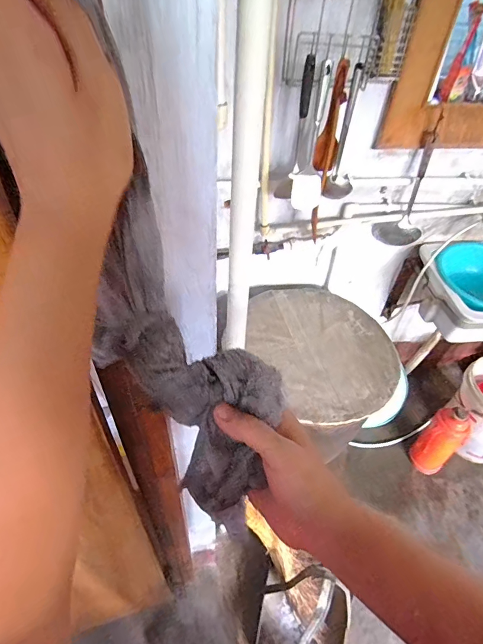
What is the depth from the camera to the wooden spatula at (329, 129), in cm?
92.8
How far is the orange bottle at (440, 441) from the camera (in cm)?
145.1
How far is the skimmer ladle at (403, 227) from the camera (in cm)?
116.9
